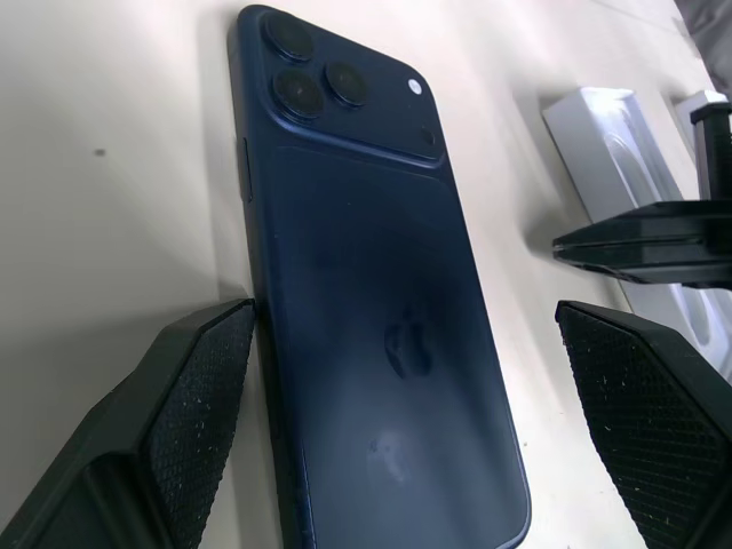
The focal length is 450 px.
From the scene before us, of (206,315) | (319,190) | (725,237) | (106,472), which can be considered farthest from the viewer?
(725,237)

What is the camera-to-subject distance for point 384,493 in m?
0.10

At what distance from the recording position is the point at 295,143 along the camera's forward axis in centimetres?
11.4

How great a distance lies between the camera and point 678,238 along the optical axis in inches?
6.30

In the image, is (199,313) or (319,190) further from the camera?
(319,190)

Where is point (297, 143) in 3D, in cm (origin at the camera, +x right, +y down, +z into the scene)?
(-1.7, -3.4, 11.4)

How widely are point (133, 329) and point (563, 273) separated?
0.17 metres

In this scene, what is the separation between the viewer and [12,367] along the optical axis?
0.08m

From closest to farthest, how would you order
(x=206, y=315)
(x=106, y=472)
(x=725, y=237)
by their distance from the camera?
(x=106, y=472) → (x=206, y=315) → (x=725, y=237)

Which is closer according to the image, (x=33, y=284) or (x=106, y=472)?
(x=106, y=472)

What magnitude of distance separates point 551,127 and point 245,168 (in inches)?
7.16

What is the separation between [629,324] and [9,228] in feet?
0.38

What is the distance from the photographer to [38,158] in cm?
9.1

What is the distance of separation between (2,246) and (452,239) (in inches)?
4.49

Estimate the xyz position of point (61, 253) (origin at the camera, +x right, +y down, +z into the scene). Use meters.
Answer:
(-0.060, -0.004, 0.088)

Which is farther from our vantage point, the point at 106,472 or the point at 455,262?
the point at 455,262

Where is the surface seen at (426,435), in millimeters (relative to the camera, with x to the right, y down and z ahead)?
(15, 41, 115)

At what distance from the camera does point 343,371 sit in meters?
0.10

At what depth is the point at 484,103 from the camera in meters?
0.21

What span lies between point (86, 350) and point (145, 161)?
0.04 meters

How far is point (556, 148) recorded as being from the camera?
0.781ft

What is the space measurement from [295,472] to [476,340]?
2.77 inches

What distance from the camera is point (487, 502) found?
121 millimetres
